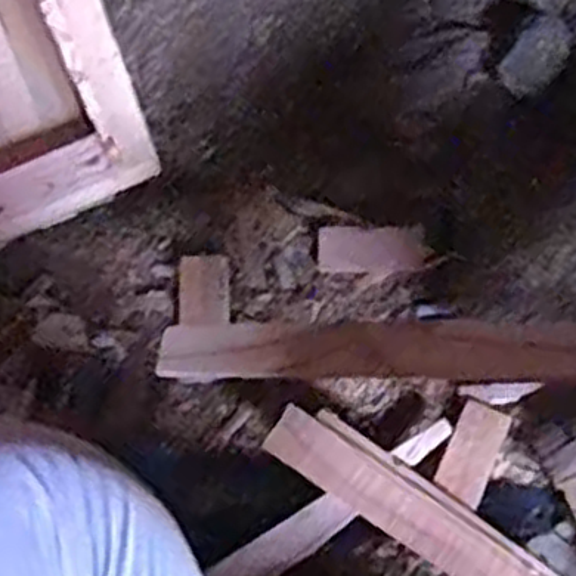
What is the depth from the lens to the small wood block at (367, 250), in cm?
76.2
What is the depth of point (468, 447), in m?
0.68
